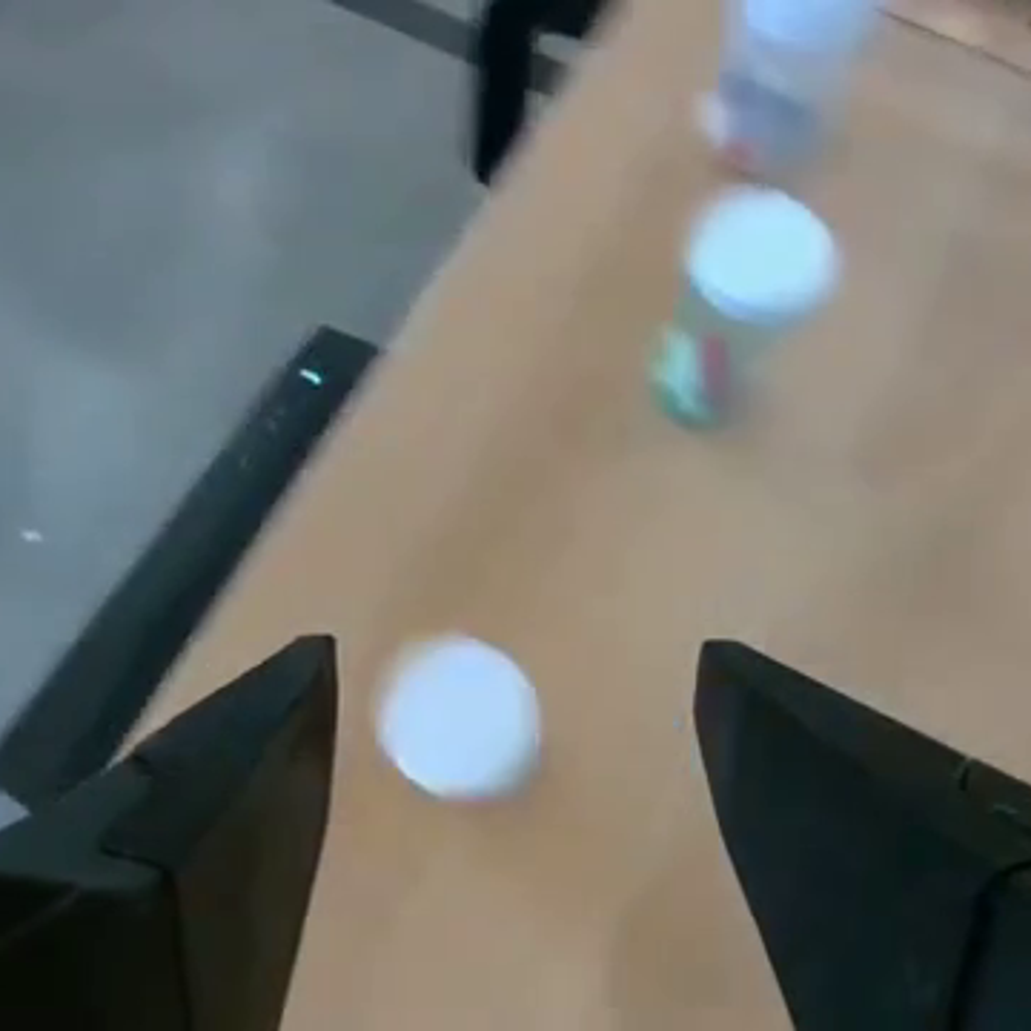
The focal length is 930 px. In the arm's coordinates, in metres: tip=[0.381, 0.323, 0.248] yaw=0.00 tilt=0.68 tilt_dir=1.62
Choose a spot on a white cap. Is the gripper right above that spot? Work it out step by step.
White cap: at (459, 714)
Spot straight below the gripper: (516, 758)
Error right in the image ≈ -0.012 m
Error up in the image ≈ 0.009 m
Image right, in the arm's axes = (cos(yaw), sin(yaw)) = (cos(0.00), sin(0.00)) = (1.000, 0.000)
Image up, in the arm's axes = (-sin(yaw), cos(yaw)) = (0.000, 1.000)
Move = error right × image right + error up × image up = -0.012 × (1.000, 0.000) + 0.009 × (0.000, 1.000) = (-0.012, 0.009) m
Target = tip + move = (0.381, 0.323) + (-0.012, 0.009) = (0.369, 0.332) m
Distance to move = √((-0.012)² + 0.009²) = 0.015 m
Lined up (within 0.02 m)? 0.015 < 0.02, so yes
